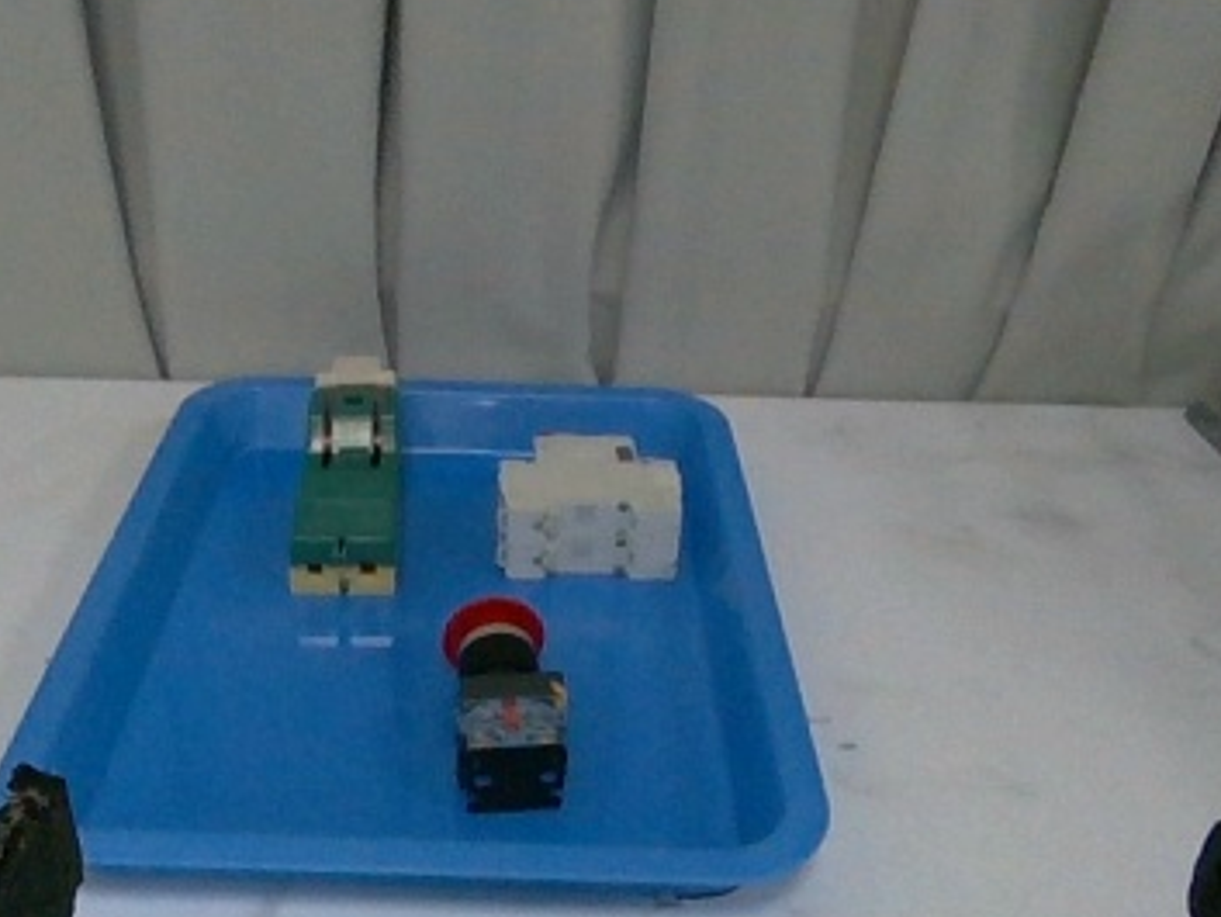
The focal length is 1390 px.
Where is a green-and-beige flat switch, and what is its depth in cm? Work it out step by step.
Location: (344, 493)
Edge pixels: (302, 482), (399, 482)
Span in pixels = 399 - 302 = 97 px
Real span ≈ 4.2 cm
Depth = focal length · real span / span in pixels = 1390 · 4.2 / 97 = 60.2 cm
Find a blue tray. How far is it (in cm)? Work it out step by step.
Location: (212, 773)
Edge pixels: (74, 617), (785, 649)
Span in pixels = √((785 - 74)² + (649 - 617)²) = 712 px
Real span ≈ 26.0 cm
Depth = focal length · real span / span in pixels = 1390 · 26.0 / 712 = 50.8 cm
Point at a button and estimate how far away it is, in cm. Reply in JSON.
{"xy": [506, 704], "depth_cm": 46.6}
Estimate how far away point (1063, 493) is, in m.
0.66
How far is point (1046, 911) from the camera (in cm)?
43.3
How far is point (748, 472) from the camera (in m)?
0.67
